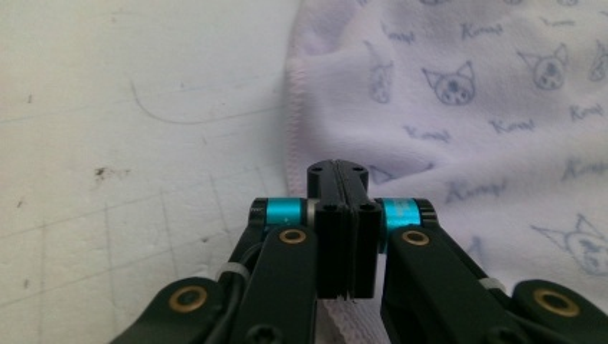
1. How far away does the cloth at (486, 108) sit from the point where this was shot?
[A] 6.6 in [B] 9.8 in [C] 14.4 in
A
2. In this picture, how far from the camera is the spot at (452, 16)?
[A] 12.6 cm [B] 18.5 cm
B
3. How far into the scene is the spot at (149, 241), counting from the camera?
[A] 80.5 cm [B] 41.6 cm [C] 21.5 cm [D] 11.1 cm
D
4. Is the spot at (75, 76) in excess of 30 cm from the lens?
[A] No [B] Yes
A
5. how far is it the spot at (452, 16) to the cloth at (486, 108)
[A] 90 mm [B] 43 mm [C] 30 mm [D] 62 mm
D
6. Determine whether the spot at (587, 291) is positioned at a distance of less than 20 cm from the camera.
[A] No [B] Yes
B
